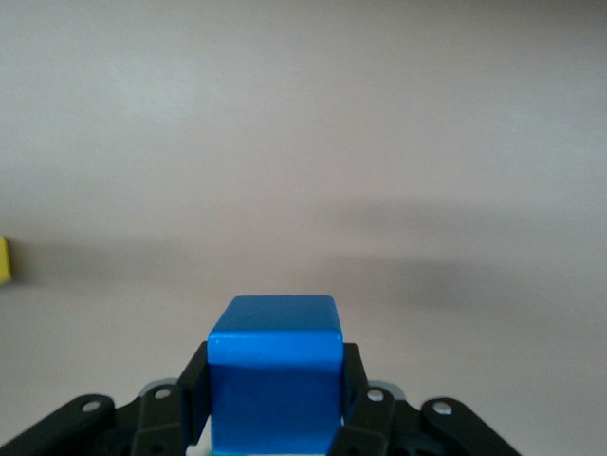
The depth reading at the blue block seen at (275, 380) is 13.1 cm.
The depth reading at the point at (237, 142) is 39.3 cm.
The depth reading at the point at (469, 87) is 37.7 cm.
